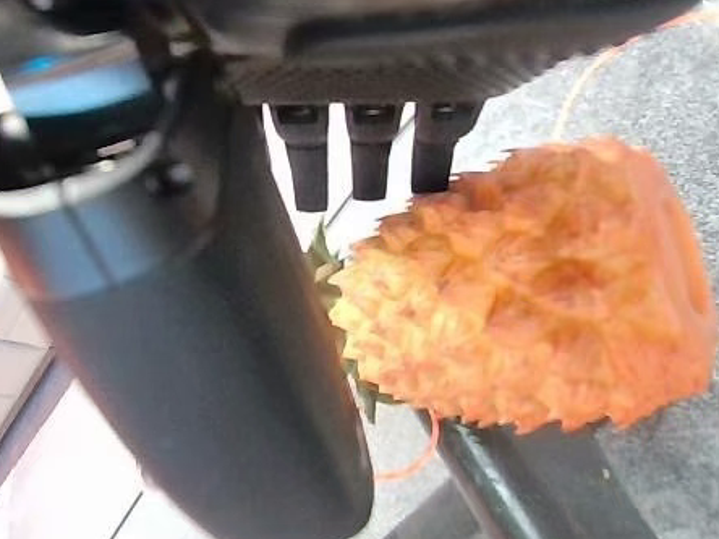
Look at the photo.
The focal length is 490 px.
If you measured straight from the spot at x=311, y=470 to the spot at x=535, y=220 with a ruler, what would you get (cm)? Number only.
7.7
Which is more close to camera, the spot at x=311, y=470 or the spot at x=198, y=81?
spot at x=198, y=81
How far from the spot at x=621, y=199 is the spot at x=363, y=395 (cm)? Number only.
8.0
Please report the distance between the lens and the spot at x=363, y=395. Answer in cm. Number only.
13.7
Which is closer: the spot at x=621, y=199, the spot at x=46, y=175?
spot at x=46, y=175
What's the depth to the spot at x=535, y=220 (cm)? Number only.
12.0
